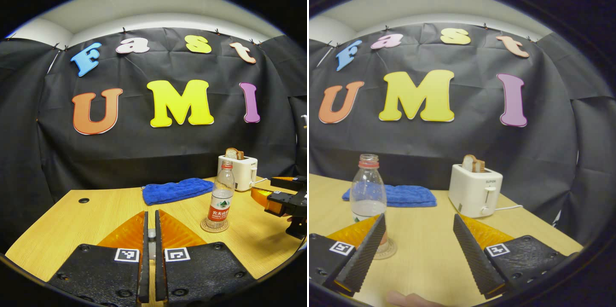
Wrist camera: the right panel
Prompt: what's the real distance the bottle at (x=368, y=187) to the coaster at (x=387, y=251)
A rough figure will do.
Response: The distance is about 17 cm.

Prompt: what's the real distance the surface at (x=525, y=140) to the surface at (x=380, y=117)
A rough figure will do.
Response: The distance is about 72 cm.

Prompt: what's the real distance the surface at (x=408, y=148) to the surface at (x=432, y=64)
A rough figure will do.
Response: The distance is about 53 cm.

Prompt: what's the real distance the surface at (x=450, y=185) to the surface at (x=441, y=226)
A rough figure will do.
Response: The distance is about 24 cm.

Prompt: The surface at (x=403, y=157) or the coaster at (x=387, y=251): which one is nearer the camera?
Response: That would be the coaster at (x=387, y=251).

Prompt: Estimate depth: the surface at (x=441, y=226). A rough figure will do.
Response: Close to 34 cm.

